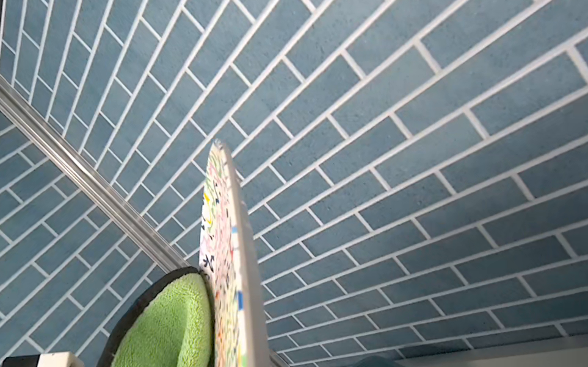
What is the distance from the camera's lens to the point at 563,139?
41.5 cm

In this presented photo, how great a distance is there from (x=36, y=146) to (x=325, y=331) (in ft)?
2.08

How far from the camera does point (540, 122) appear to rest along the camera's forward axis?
16.37 inches

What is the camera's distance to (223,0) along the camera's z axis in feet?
1.57

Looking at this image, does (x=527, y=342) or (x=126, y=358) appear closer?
(x=126, y=358)

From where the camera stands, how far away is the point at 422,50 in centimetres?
42.5

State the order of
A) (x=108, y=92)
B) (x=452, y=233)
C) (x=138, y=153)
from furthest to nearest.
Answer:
(x=138, y=153) → (x=108, y=92) → (x=452, y=233)

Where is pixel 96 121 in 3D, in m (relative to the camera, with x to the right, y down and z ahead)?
(-0.348, -0.099, 0.700)

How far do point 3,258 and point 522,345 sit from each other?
803 mm

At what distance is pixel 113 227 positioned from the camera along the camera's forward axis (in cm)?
79.0

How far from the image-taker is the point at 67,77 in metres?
0.66

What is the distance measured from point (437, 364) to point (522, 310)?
154 millimetres

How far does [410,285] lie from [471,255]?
10.2 cm

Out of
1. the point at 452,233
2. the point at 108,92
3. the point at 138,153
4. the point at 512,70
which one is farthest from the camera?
the point at 138,153

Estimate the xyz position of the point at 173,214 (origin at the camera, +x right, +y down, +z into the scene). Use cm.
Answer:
(-23.0, 5.7, 75.7)

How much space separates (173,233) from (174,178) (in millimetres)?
139

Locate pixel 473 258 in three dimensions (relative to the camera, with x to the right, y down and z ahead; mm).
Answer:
(221, 90, 533)

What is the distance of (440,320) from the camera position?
61.4cm

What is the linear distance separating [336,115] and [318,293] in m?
0.32

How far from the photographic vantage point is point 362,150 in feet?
1.69

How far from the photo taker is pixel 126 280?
76.8cm

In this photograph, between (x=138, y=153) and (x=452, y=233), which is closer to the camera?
(x=452, y=233)

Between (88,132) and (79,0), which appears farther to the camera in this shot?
(88,132)
